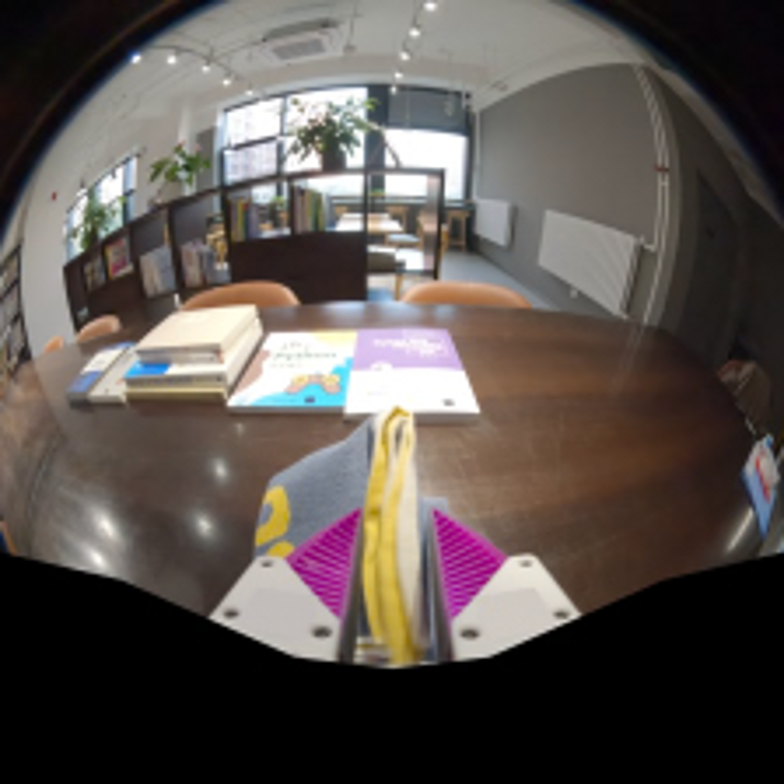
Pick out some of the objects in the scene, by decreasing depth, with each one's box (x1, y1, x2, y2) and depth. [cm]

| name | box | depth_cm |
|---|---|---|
| white radiator | [476, 200, 514, 248] | 397.1 |
| white radiator | [539, 210, 640, 315] | 202.5 |
| dark wooden bookshelf | [63, 168, 444, 329] | 141.2 |
| orange chair | [402, 280, 532, 308] | 83.5 |
| orange chair | [182, 280, 301, 312] | 81.2 |
| purple white book | [343, 329, 480, 424] | 49.0 |
| blue yellow white book | [228, 332, 357, 413] | 48.6 |
| thick cream book | [136, 304, 259, 364] | 44.1 |
| blue yellow white book | [126, 318, 262, 388] | 41.5 |

